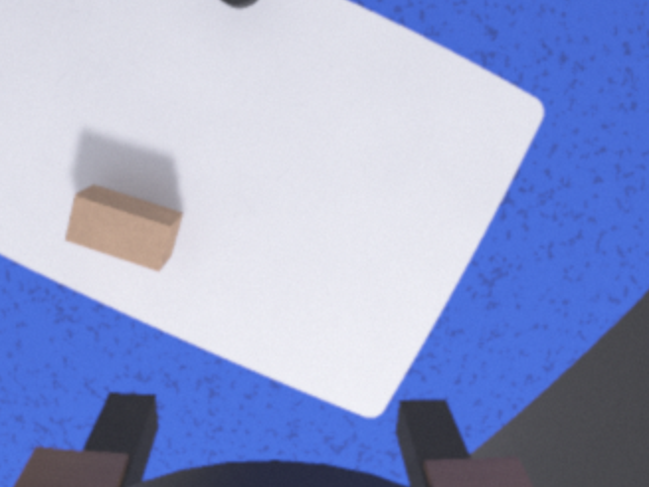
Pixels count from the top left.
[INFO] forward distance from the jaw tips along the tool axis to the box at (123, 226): 21.5 cm
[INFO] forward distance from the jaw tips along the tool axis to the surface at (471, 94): 24.5 cm
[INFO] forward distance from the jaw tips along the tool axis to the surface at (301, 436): 24.1 cm
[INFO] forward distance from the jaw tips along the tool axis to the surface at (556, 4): 24.5 cm
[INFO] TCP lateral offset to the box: 9.8 cm left
